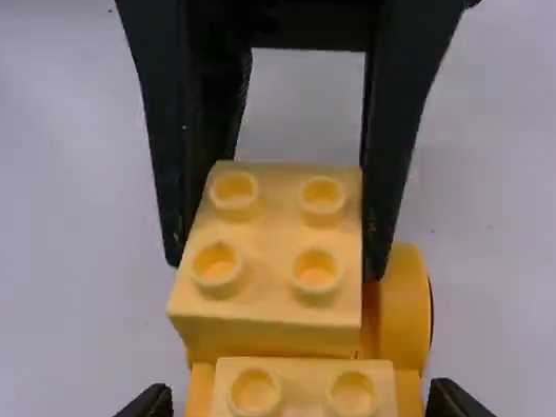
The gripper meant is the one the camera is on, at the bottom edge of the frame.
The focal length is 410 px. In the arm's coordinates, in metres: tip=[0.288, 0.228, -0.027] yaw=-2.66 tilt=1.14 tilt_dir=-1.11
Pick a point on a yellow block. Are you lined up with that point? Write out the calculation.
Yellow block: at (269, 285)
Spot straight below the gripper: (304, 405)
Offset right in the image ≈ -0.007 m
Offset up in the image ≈ 0.008 m
Image right, in the arm's axes = (cos(yaw), sin(yaw)) = (cos(-2.66), sin(-2.66)) = (-0.886, -0.463)
Image up, in the arm's axes = (-sin(yaw), cos(yaw)) = (0.463, -0.886)
Move = offset right × image right + offset up × image up = -0.007 × (-0.886, -0.463) + 0.008 × (0.463, -0.886) = (0.010, -0.004) m
Goal = tip + move = (0.288, 0.228) + (0.010, -0.004) = (0.298, 0.224) m
Distance to move = √(0.010² + (-0.004)²) = 0.011 m
Lined up (within 0.02 m)? 0.011 < 0.02, so yes
